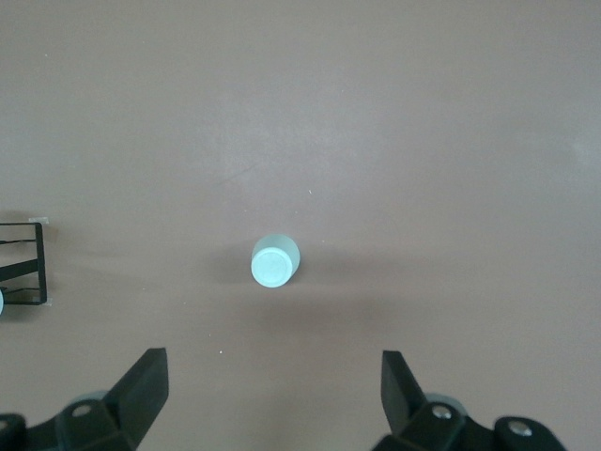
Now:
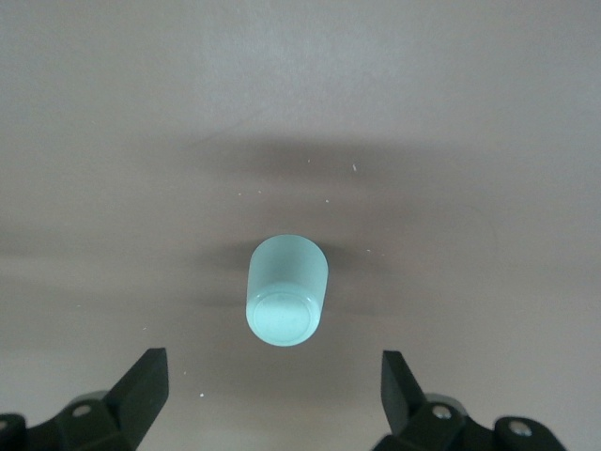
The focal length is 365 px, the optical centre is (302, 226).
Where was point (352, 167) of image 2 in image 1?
[308, 192]
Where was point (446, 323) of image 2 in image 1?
[377, 288]
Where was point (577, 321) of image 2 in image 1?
[458, 282]
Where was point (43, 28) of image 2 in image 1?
[144, 128]
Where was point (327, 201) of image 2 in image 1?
[296, 212]
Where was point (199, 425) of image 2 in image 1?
[218, 378]
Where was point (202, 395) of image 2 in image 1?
[221, 352]
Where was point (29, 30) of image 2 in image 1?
[137, 129]
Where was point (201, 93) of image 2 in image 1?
[224, 156]
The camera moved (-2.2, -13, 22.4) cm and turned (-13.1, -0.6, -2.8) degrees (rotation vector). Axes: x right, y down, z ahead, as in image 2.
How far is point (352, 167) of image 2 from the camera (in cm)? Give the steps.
Same point in image 1: (308, 192)
Lens distortion: small
With the camera's turn undone = (308, 192) rotated by (13.1, 0.6, 2.8) degrees = (316, 105)
Parallax in y = 105 - 167 = -62 px
Pixels from centre = 105 - 226 = -121 px
Depth = (focal length * move down - pixels from centre * move ahead) / parallax = (365 * (-13) - (-121) * 22.4) / (-62) = (-4745 - (-2710.4)) / (-62) = -2034.6 / (-62) = 32.8 cm
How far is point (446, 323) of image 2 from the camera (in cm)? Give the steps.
Same point in image 1: (377, 288)
Lens distortion: small
With the camera's turn undone = (377, 288) rotated by (13.1, 0.6, 2.8) degrees = (379, 208)
Parallax in y = 208 - 323 = -115 px
Pixels from centre = 208 - 226 = -18 px
Depth = (focal length * move down - pixels from centre * move ahead) / parallax = (365 * (-13) - (-18) * 22.4) / (-115) = (-4745 - (-403.2)) / (-115) = -4341.8 / (-115) = 37.8 cm
